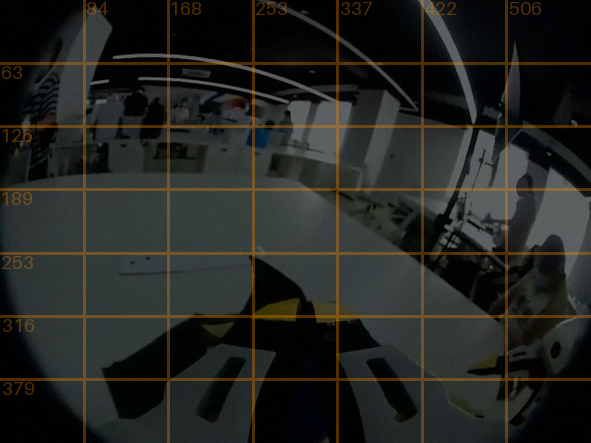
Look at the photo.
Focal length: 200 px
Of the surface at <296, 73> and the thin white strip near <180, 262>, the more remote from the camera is the surface at <296, 73>.
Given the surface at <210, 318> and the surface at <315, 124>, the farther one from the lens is the surface at <315, 124>.
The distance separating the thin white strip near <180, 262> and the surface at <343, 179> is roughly 10.3 feet.
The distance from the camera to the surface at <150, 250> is 0.9 feet.
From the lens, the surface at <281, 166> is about 9.7 feet away.
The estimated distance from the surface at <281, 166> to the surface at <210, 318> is 9.5 feet.
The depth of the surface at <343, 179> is 10.5 feet.
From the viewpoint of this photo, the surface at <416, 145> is 11.9 feet away.
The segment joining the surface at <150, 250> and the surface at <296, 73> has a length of 16.3 feet.
